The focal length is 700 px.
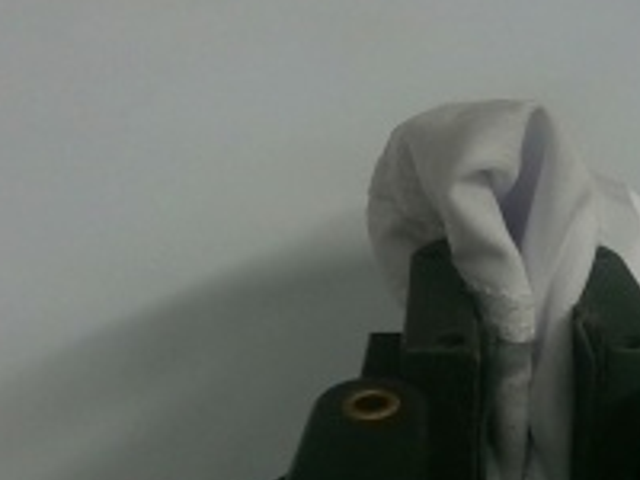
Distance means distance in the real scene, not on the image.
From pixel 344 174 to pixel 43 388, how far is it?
10.7 centimetres

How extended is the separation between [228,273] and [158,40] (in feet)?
0.32

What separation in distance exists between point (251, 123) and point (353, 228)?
51 mm

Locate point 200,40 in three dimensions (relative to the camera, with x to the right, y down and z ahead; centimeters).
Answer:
(-4.0, -6.9, 25.6)

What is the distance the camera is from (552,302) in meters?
0.09

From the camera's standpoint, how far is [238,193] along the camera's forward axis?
21.9 cm

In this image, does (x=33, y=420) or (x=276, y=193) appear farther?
(x=276, y=193)

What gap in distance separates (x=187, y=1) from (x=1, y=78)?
7.0 cm

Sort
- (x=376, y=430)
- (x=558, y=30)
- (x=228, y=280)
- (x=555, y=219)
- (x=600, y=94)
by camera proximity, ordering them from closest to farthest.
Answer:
1. (x=376, y=430)
2. (x=555, y=219)
3. (x=228, y=280)
4. (x=600, y=94)
5. (x=558, y=30)

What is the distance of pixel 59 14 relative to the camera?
252mm

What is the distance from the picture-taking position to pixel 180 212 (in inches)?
8.35

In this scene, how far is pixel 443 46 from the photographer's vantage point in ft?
0.91

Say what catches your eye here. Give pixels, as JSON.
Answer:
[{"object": "white fabric", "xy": [488, 203]}]

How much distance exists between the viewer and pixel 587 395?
0.08m

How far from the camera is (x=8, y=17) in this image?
0.25 metres

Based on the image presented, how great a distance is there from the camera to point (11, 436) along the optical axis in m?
0.17

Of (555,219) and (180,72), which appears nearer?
(555,219)

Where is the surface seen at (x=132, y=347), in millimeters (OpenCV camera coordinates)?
(-46, 27, 186)
